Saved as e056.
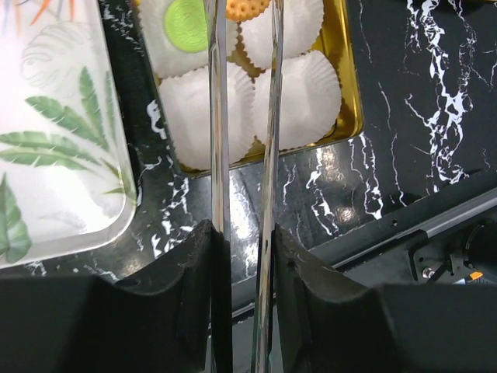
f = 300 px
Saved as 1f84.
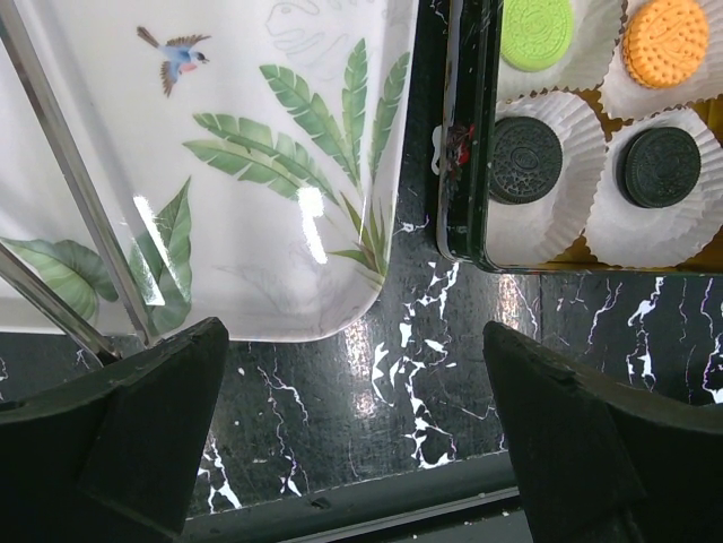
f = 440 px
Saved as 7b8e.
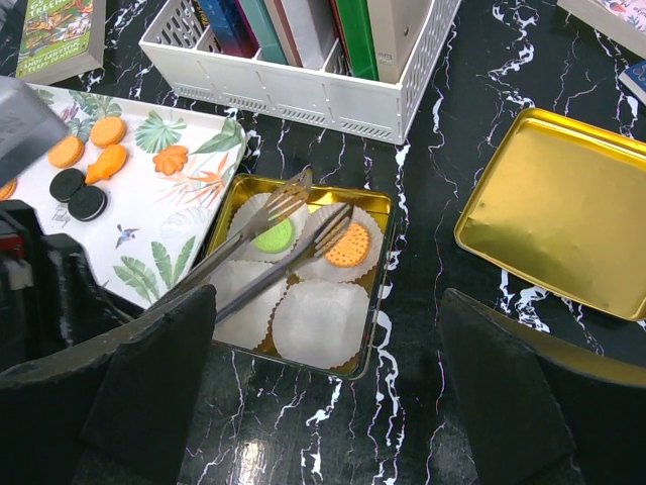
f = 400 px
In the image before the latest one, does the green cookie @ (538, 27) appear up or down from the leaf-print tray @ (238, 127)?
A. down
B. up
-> B
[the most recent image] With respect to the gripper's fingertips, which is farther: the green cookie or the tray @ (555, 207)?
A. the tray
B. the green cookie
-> A
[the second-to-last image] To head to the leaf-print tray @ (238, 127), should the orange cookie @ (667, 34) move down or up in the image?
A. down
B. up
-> A
